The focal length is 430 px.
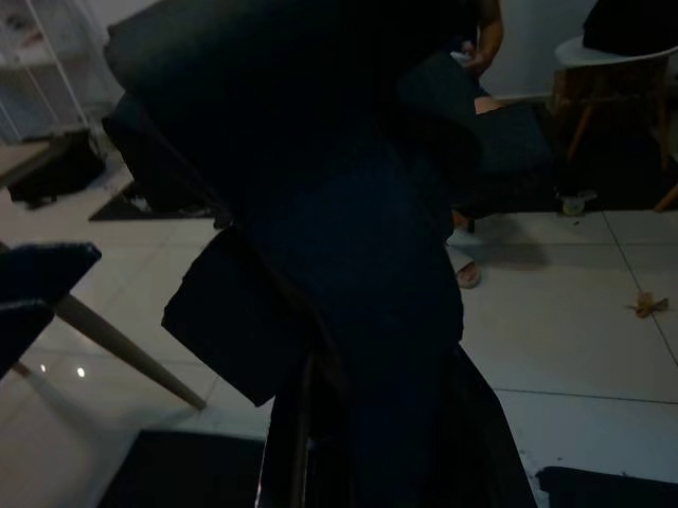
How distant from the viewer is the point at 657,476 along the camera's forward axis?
0.772 m

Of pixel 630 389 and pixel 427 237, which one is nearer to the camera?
pixel 427 237

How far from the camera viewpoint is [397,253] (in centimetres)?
6.1

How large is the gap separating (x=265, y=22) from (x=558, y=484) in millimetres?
949

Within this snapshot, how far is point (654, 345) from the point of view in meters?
0.976

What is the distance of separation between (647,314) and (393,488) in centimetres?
123.1

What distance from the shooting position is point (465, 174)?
72 millimetres

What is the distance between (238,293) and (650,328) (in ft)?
4.000

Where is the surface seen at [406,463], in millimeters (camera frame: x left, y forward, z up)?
(-10, 67, -34)

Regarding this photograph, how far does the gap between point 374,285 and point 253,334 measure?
0.023 metres

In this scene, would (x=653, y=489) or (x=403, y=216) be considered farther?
(x=653, y=489)

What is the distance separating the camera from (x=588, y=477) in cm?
78.1

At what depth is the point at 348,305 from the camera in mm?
61

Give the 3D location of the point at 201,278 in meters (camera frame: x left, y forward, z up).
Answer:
(0.022, 0.071, -0.006)

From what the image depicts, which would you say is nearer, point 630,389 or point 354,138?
point 354,138

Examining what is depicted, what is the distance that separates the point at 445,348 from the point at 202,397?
3.767 ft

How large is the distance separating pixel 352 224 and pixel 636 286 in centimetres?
131.6

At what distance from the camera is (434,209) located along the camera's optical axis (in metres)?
0.072

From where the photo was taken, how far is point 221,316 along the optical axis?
0.235ft

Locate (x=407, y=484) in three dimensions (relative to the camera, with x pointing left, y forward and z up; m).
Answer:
(-0.011, 0.067, -0.038)

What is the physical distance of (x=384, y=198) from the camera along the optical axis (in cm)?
6.1
